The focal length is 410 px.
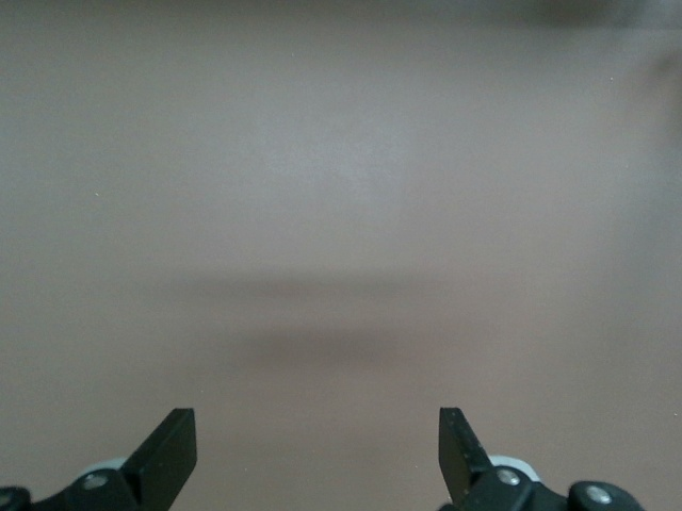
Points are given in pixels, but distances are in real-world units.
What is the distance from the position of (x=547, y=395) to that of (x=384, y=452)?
0.242m

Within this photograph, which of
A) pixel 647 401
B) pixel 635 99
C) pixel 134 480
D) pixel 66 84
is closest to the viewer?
pixel 134 480

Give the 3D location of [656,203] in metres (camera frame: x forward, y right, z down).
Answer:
(0.551, 0.421, -0.076)

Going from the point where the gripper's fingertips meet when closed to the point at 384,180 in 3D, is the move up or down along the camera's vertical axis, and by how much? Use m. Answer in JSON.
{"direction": "up", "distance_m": 0.164}

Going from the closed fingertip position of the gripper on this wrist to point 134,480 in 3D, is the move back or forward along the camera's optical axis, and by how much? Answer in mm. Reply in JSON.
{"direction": "back", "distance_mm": 51}

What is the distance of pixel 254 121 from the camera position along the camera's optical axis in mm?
511

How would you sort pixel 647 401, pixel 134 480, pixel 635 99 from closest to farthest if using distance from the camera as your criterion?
pixel 134 480 < pixel 635 99 < pixel 647 401

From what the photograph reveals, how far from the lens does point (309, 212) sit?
1.731 ft

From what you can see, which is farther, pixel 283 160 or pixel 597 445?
pixel 597 445

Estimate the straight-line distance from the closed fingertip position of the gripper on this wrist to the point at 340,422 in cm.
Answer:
42.7

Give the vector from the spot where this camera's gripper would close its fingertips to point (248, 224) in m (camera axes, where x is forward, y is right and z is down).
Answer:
(0.361, -0.111, -0.108)

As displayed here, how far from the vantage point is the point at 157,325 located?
21.01 inches

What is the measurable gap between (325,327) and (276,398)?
0.387 feet

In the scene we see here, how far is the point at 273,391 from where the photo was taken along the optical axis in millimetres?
551

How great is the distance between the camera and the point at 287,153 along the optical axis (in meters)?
0.518

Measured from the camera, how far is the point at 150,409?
545 millimetres

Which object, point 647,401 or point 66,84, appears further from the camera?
point 647,401

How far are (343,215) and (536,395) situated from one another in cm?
36.7

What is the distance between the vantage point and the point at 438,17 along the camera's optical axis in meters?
0.508

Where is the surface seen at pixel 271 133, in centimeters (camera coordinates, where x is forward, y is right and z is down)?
(51.4, -9.1, -15.8)

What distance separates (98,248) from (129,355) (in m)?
0.143

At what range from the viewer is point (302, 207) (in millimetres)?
526

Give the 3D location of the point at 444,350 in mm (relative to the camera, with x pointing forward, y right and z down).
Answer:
(558, 136, 123)

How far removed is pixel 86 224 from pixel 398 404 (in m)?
0.467

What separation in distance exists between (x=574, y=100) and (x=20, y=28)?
0.683 meters

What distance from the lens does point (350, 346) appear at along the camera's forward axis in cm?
55.0
